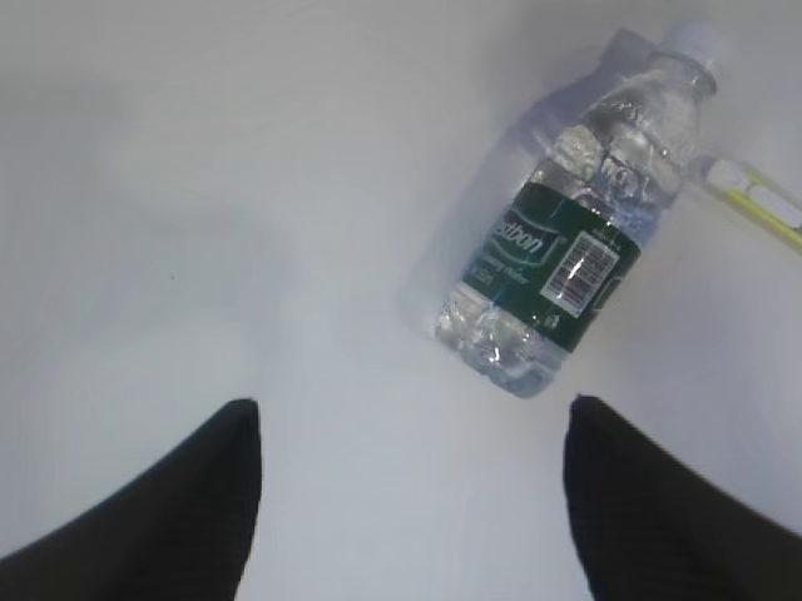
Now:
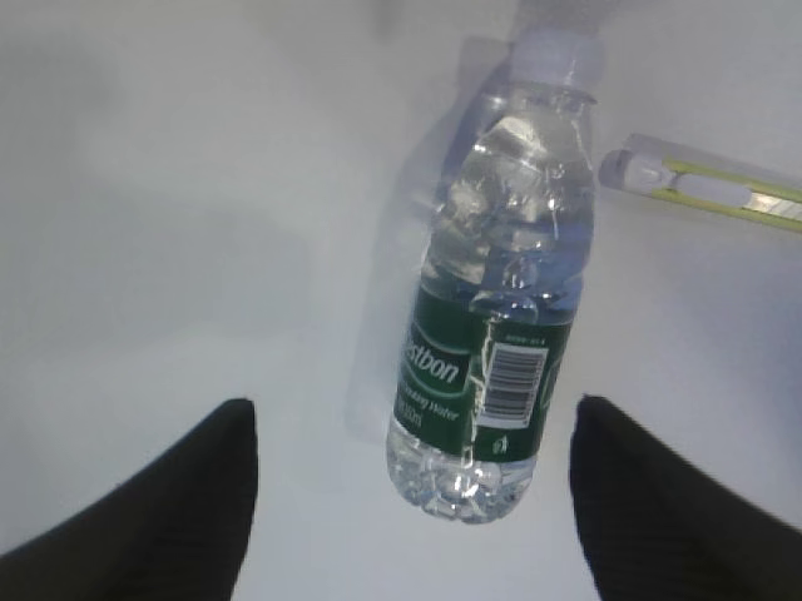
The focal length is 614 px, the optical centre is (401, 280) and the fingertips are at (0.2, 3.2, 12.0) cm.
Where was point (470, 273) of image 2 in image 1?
[581, 172]
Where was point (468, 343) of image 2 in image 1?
[559, 225]
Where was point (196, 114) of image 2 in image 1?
out of view
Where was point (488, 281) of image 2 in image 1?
[594, 182]
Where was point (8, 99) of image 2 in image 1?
out of view
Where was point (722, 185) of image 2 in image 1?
[785, 205]
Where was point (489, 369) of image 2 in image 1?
[568, 251]
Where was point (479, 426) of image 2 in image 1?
[542, 296]
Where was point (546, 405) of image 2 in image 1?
[595, 312]
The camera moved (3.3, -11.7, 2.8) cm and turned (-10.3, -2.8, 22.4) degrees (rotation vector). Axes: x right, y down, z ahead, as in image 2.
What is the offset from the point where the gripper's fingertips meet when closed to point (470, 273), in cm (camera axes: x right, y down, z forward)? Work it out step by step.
Same point in image 1: (581, 172)
Lens distortion: small
Corrected for the turn = (581, 172) rotated by (10.3, 2.8, -22.4) degrees = (544, -19)
Disparity in y = -19 - 273 = -292 px
Pixels from centre = -19 - 280 = -299 px
Depth = (focal length × move down - pixels from centre × move ahead) / disparity = (614 × (-11.7) - (-299) × 2.8) / (-292) = (-7183.8 - (-837.2)) / (-292) = -6346.6 / (-292) = 21.7 cm
Right of the camera = (x - centre x) × depth / focal length = (470 - 401) × 21.7 / 614 = 2.4 cm
Down from the camera = (y - centre y) × depth / focal length = (273 - 280) × 21.7 / 614 = -0.2 cm
From the fingertips = (right, down, depth) - fingertips = (2.4, -0.2, 21.7) - (0.2, 3.2, 12.0) = (2.2, -3.4, 9.7) cm
If I closed now, would that point be between the fingertips? no
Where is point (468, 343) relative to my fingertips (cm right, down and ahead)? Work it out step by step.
Same point in image 1: (559, 225)
Lens distortion: small
Corrected for the turn = (559, 225) rotated by (10.3, 2.8, -22.4) degrees = (541, 46)
Disparity in y = 46 - 343 = -297 px
Pixels from centre = 46 - 280 = -234 px
Depth = (focal length × move down - pixels from centre × move ahead) / disparity = (614 × (-11.7) - (-234) × 2.8) / (-297) = (-7183.8 - (-655.2)) / (-297) = -6528.6 / (-297) = 22.0 cm
Right of the camera = (x - centre x) × depth / focal length = (468 - 401) × 22.0 / 614 = 2.4 cm
Down from the camera = (y - centre y) × depth / focal length = (343 - 280) × 22.0 / 614 = 2.3 cm
From the fingertips = (right, down, depth) - fingertips = (2.4, 2.3, 22.0) - (0.2, 3.2, 12.0) = (2.2, -0.9, 10.0) cm
If I closed now, would that point be between the fingertips? no
